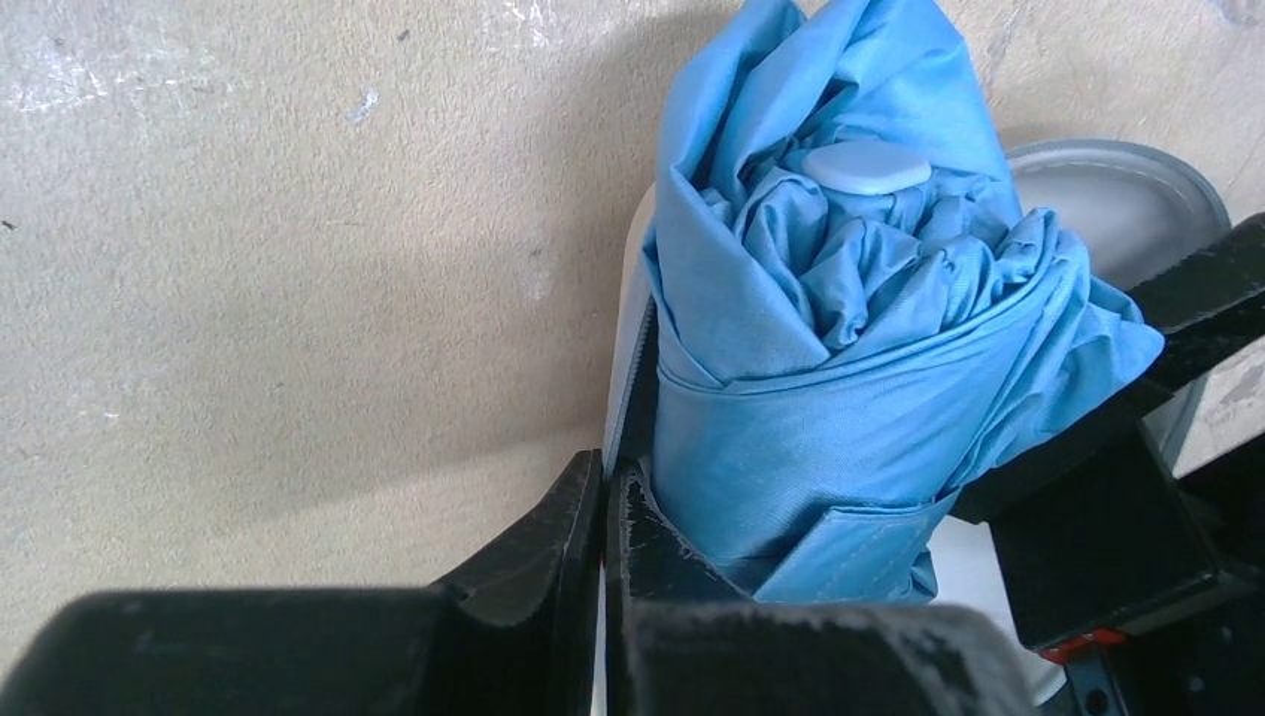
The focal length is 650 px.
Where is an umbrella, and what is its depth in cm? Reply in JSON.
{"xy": [898, 334], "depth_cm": 9.7}
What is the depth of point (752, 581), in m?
0.119
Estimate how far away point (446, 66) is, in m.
0.123
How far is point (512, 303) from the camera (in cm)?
14.7
